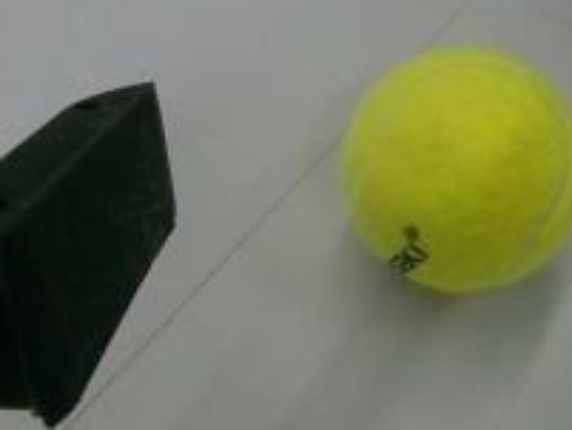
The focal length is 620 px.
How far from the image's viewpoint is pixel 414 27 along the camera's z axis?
236mm

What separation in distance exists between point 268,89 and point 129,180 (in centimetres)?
13.9

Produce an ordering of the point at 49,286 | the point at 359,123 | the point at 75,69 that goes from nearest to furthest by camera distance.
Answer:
the point at 49,286, the point at 359,123, the point at 75,69

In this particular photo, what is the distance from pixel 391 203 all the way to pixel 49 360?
0.088 m

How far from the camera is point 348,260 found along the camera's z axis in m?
0.191

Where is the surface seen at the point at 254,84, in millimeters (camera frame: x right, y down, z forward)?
(-10, -47, 224)

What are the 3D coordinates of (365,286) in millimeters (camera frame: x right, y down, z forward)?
(24, 21, 186)

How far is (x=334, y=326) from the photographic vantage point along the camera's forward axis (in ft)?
0.593

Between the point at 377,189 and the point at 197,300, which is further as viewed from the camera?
the point at 197,300

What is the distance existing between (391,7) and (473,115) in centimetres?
12.2

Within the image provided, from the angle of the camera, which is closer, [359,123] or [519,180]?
[519,180]

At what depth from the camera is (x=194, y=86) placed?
0.735ft

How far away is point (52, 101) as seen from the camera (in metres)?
0.223

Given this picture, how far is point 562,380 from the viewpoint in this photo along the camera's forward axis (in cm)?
17.0

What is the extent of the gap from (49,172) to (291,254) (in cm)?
12.0

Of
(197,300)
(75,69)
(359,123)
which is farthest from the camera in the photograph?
(75,69)

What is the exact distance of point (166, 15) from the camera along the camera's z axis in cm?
24.0

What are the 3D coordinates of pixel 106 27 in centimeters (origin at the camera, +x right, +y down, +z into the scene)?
(-6.5, -7.0, 23.8)

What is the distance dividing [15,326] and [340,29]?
7.46 inches

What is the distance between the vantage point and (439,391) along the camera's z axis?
0.560 feet

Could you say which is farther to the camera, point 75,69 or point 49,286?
point 75,69

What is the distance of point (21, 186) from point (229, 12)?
0.182 metres

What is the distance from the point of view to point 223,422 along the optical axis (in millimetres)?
171
